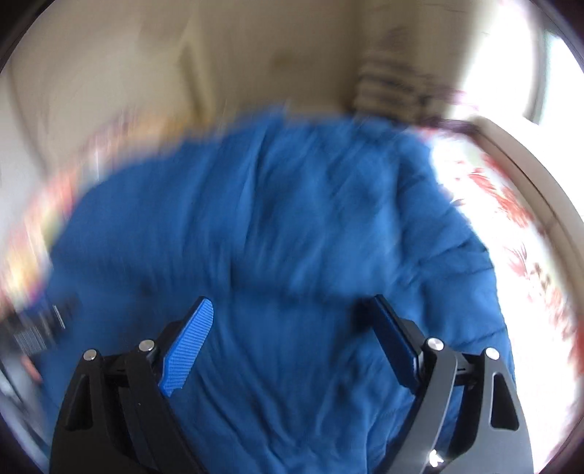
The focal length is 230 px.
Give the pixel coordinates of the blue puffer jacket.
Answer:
[285, 226]

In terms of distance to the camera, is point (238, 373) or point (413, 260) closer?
point (238, 373)

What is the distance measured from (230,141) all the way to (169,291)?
5.43 inches

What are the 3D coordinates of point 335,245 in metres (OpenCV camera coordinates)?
(0.026, 0.003, 0.132)

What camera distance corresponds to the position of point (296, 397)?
8.9 centimetres

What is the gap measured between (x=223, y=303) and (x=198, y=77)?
1.039 m

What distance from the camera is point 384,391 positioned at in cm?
8.6

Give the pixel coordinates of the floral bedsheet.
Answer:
(518,219)

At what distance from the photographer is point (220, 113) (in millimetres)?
848

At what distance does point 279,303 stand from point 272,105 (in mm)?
900

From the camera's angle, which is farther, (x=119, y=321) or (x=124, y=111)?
(x=124, y=111)

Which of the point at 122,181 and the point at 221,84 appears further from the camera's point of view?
the point at 221,84

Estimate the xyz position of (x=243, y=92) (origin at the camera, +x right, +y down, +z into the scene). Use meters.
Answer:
(-0.212, -0.658, 0.837)

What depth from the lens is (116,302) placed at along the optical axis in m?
0.129

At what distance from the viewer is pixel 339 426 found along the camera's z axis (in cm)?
7.9

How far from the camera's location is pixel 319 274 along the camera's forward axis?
5.05 inches

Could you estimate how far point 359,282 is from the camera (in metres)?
0.123

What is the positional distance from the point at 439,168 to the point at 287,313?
0.855ft

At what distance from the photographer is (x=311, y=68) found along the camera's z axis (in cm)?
75.4
